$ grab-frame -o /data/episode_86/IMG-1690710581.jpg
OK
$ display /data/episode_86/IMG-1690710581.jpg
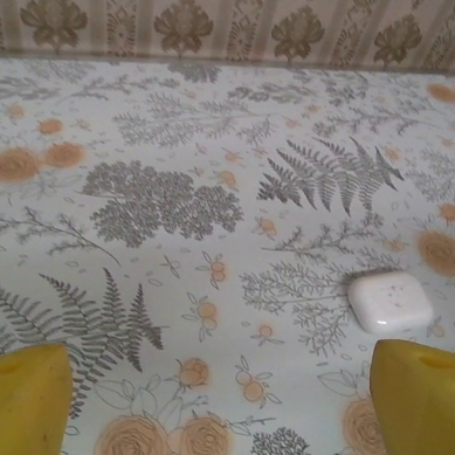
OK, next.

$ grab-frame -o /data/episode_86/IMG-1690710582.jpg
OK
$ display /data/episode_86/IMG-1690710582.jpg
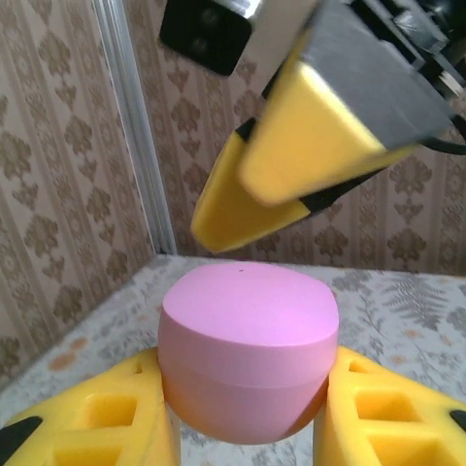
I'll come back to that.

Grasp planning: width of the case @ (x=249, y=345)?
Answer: Just about 36 millimetres.
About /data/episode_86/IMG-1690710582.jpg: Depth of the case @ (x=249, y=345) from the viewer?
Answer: Its depth is about 66 millimetres.
